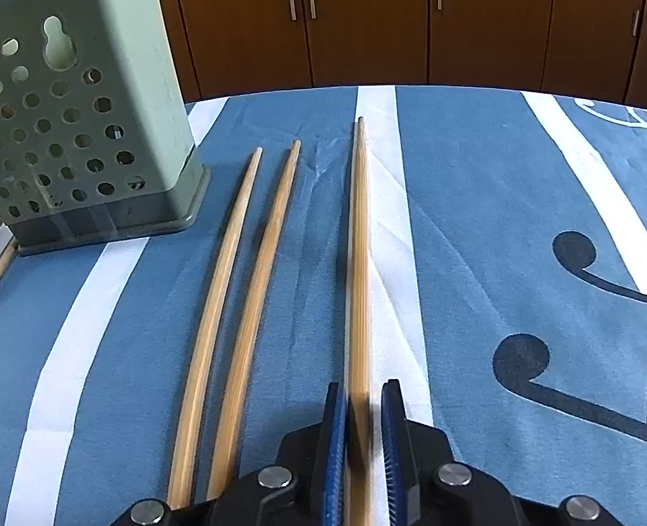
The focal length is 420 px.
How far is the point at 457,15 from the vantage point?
1.095m

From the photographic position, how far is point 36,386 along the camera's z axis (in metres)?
0.146

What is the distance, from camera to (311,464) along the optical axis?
0.264 feet

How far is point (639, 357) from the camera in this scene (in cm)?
12.4

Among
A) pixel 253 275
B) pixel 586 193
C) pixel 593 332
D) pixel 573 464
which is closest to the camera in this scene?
pixel 573 464

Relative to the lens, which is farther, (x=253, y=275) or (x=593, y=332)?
(x=253, y=275)

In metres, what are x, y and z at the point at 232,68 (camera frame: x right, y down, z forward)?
(-0.310, -0.639, 1.244)

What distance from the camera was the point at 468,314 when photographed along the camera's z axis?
149 mm

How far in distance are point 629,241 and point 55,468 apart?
0.276 m

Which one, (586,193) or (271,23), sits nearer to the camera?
(586,193)

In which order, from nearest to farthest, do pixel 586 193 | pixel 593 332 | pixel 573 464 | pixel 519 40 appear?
pixel 573 464
pixel 593 332
pixel 586 193
pixel 519 40

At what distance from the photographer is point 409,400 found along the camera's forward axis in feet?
0.420

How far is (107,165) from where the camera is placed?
0.581 feet

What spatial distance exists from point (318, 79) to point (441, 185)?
121.6cm

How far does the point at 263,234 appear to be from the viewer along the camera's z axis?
0.194 m

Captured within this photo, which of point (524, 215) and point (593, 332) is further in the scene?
point (524, 215)

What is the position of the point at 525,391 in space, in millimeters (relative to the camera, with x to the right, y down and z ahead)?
(68, 43, 124)

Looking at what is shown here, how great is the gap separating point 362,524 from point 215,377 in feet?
0.240

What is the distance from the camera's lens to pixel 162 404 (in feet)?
0.448

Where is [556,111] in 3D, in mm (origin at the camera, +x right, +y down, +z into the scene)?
(176, -121, 270)

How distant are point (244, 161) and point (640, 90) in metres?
1.674

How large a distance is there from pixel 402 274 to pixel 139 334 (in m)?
0.112

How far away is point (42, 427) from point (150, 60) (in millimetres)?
162
